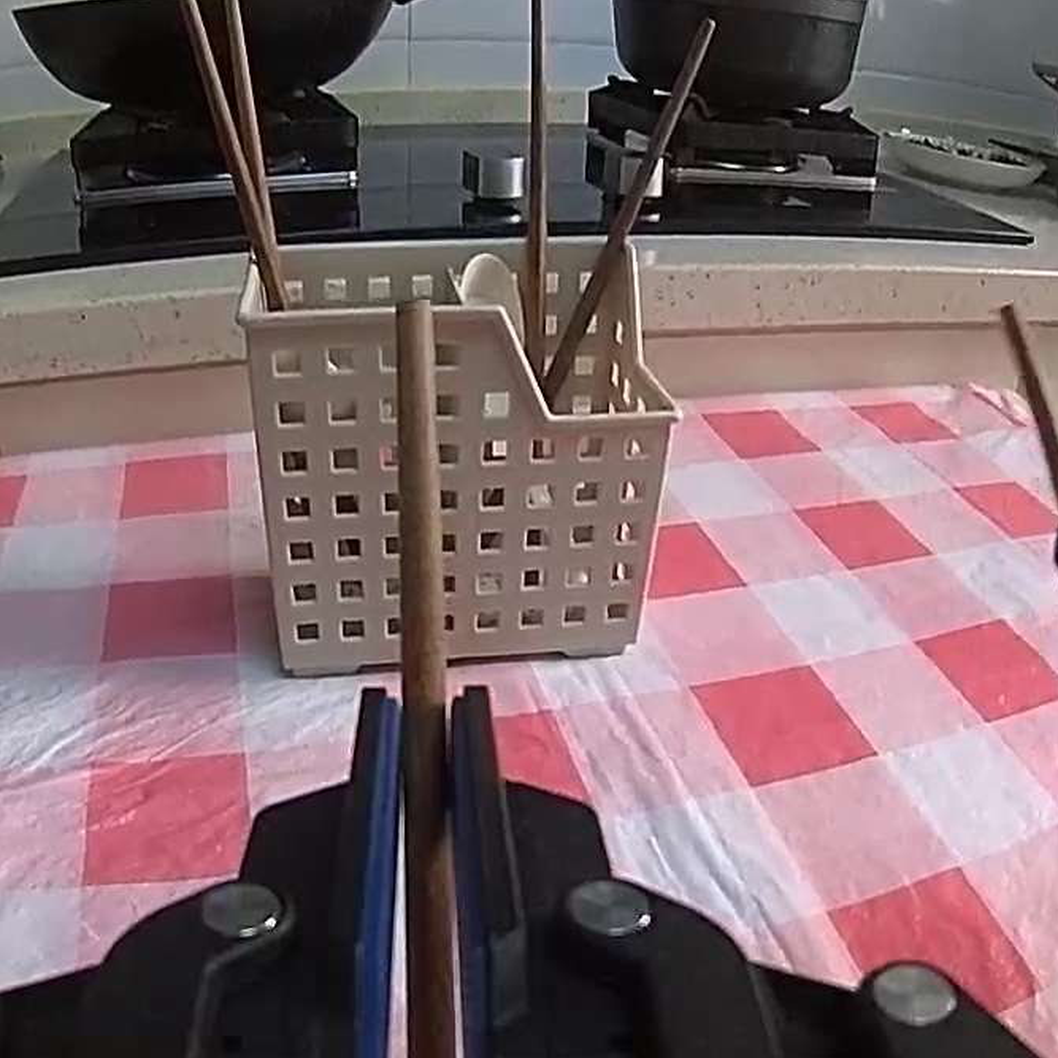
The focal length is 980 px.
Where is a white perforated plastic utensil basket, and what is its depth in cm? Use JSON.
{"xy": [549, 500], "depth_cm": 34.7}
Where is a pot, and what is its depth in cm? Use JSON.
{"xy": [787, 19], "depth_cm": 69.0}
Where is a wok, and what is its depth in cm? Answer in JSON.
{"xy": [116, 48], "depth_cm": 62.1}
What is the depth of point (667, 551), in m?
0.45
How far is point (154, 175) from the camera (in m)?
0.68
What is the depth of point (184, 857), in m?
0.29
